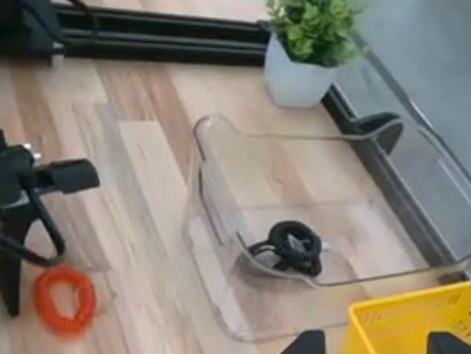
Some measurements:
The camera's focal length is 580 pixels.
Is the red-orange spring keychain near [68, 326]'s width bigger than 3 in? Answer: Nope.
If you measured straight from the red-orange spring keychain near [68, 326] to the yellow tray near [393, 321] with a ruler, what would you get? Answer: 10.4 in.
